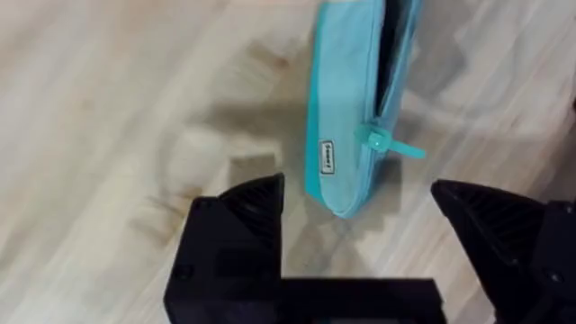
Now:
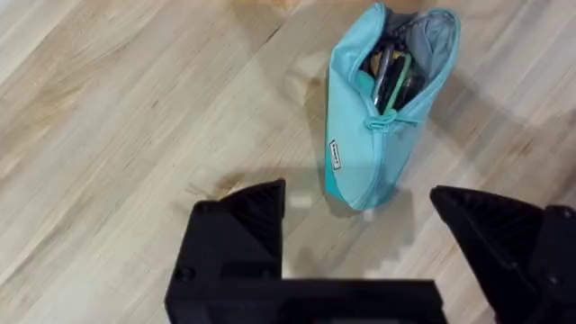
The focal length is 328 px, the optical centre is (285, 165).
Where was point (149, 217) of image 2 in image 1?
[105, 238]
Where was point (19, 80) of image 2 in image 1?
out of view
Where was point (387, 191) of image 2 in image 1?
[372, 194]
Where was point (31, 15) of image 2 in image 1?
out of view
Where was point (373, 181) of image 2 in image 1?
[360, 194]
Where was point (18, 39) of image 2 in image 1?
out of view
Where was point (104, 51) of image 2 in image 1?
out of view
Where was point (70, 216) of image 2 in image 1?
out of view
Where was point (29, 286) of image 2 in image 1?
out of view
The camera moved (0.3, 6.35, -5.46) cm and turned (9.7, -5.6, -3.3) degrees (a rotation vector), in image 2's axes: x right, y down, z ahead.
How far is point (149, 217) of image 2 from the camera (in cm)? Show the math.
In image 1: (105, 238)
Lens distortion: small
Without the rotation = (105, 238) rotated by (-9.7, 5.6, 3.3) degrees = (132, 284)
Disparity in y = 284 - 217 = 67 px
Pixels from centre = 284 - 165 = 119 px
Depth = (focal length * move down - pixels from centre * move ahead) / disparity = (328 * 6.35 - 119 * (-5.46)) / 67 = (2082.8 - (-649.74)) / 67 = 2732.54 / 67 = 40.8 cm
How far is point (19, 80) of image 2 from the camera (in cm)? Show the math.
In image 1: out of view, so can't triangulate
Estimated depth: about 43.0 cm
